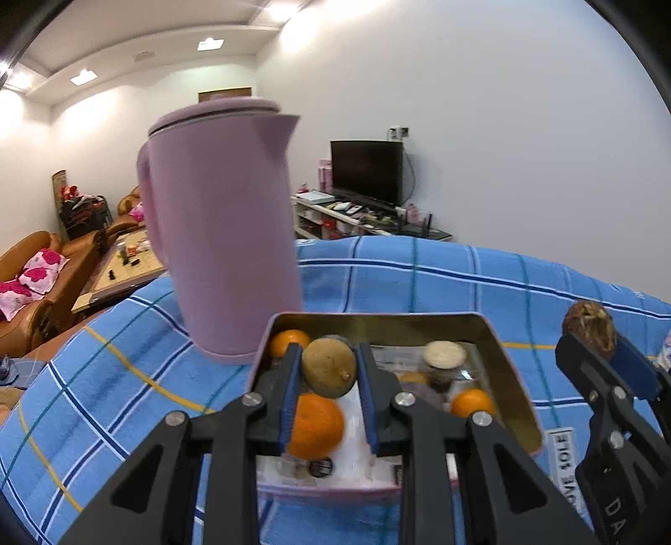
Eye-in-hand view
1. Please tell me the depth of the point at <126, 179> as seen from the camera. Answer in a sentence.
By my estimate, the point at <126, 179> is 2.73m from the camera.
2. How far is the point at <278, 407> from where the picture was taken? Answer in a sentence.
The point at <278, 407> is at a depth of 0.08m.
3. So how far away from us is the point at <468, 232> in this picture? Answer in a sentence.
The camera is separated from the point at <468, 232> by 1.37m.
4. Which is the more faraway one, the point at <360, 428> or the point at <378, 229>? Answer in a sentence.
As for the point at <360, 428> and the point at <378, 229>, the farther away is the point at <378, 229>.
